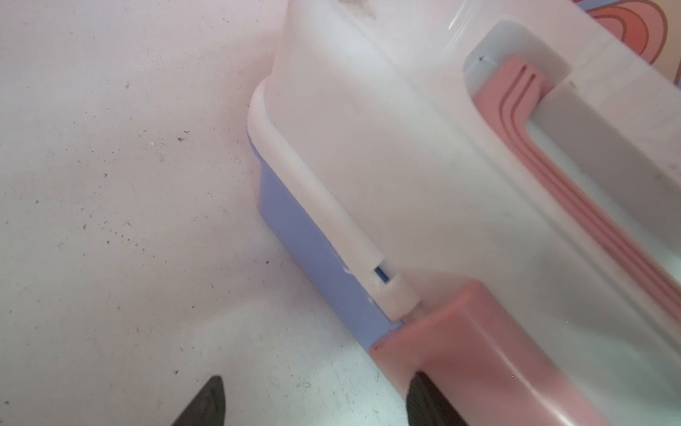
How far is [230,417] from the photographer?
0.143m

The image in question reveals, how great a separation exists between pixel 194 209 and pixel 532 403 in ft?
0.589

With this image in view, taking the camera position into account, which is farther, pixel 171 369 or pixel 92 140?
pixel 92 140

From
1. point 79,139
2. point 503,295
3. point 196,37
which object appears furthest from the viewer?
point 196,37

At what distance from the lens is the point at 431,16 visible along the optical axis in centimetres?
10.4

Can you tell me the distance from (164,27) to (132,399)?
25.3 cm

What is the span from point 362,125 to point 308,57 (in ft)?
0.086

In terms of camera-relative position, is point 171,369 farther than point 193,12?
No

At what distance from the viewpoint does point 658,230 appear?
11.2cm

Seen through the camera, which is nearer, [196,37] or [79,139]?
[79,139]

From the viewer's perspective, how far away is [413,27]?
0.319 feet

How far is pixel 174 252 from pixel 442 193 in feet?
0.494

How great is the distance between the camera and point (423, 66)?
9.0cm

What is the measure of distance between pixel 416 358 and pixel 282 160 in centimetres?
8.3

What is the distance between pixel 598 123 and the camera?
0.361 ft

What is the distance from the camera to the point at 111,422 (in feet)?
0.416

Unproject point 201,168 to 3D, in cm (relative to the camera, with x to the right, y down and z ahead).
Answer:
(-9.3, -2.8, 19.6)

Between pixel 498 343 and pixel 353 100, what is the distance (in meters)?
0.072

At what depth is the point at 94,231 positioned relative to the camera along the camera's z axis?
0.519 ft

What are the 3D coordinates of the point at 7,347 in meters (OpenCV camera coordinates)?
(-0.154, 0.058, 0.126)

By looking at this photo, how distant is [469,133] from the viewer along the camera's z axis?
0.271 ft

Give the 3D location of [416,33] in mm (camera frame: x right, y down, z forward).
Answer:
(23, -51, 96)

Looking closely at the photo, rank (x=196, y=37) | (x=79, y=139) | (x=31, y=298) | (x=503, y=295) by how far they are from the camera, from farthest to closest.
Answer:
(x=196, y=37) > (x=79, y=139) > (x=31, y=298) > (x=503, y=295)
